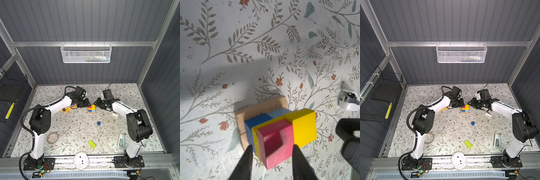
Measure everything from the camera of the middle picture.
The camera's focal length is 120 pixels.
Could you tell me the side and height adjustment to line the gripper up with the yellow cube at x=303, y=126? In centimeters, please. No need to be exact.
Shift it 3 cm right and 0 cm up.
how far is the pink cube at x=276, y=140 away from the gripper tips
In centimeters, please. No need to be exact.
Close to 1 cm.
